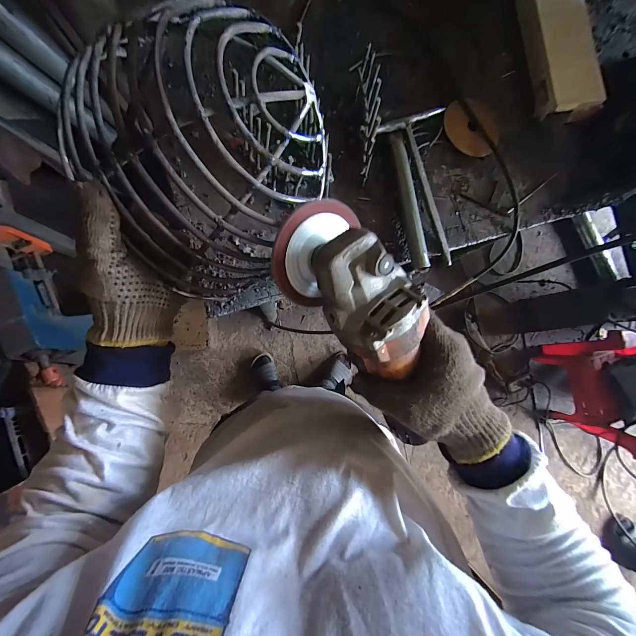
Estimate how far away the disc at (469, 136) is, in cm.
46.9
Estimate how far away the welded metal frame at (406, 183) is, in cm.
43.2
